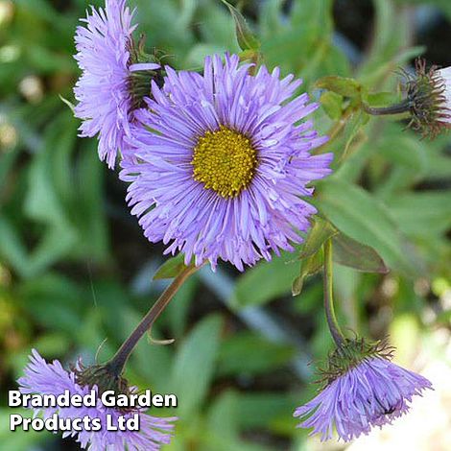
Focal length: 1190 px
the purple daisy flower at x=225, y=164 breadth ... 1.7 inches
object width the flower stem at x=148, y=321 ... 0.1 inches
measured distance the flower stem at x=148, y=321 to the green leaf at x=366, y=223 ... 2.7 inches
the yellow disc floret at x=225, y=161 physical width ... 0.6 inches
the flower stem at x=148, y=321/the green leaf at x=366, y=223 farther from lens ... The green leaf
